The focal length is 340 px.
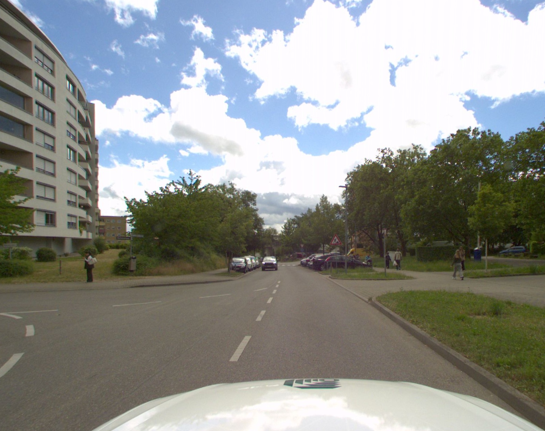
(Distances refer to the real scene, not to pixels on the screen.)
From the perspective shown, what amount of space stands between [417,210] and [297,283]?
2062cm

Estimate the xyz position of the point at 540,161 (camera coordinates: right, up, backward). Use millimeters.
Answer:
(20067, 3985, -23996)

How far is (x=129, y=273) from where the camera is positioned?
2212 centimetres

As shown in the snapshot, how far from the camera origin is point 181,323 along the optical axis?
7.70 m

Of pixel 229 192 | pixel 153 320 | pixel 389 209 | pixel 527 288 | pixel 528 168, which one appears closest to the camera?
pixel 153 320

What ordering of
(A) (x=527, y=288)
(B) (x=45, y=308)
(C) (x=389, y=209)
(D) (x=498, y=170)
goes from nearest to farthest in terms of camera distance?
(B) (x=45, y=308), (A) (x=527, y=288), (D) (x=498, y=170), (C) (x=389, y=209)

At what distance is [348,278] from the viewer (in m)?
19.8

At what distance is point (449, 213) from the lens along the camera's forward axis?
1329 inches

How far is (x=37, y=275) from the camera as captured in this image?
2162cm

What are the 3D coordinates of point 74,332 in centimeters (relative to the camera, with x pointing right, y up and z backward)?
(-402, -239, -724)

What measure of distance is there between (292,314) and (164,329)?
3018mm

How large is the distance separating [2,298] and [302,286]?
11979mm

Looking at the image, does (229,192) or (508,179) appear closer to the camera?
(508,179)

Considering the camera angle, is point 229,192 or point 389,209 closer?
point 389,209

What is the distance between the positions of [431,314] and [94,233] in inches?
2572

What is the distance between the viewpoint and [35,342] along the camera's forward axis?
644 centimetres

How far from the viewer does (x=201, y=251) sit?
37534 millimetres

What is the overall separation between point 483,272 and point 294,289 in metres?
12.2

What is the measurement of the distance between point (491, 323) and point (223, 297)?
8764 mm

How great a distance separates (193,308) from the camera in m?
9.80

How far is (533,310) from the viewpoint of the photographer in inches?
273

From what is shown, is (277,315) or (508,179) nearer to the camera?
(277,315)

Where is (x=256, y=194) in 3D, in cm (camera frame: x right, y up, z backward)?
(-289, 398, -7144)
